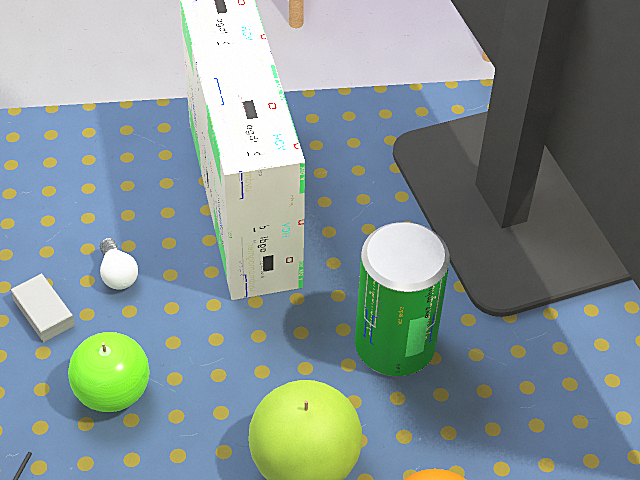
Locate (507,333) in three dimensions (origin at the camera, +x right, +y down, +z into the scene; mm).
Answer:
(155, 77, 1039)

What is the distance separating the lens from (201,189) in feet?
3.716

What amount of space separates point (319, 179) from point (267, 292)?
0.138 metres

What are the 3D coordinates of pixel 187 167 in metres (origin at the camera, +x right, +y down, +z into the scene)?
(-0.121, -0.066, 1.149)

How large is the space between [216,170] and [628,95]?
32.1cm

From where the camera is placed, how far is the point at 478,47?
7.920 ft

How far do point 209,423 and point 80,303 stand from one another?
16.1 centimetres

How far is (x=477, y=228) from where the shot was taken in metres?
1.097

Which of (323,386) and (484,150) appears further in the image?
(484,150)

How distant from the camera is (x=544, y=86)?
971mm

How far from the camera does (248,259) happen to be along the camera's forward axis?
3.337ft

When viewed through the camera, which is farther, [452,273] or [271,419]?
[452,273]

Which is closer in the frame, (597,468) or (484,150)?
(597,468)

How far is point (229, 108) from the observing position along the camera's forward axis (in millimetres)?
976

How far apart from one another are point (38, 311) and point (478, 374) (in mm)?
361

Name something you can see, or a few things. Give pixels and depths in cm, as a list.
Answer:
- box (244, 146): 95.0 cm
- can (400, 298): 92.5 cm

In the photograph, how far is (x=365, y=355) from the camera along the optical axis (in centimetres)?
100.4

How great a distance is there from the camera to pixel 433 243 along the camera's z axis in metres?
0.941
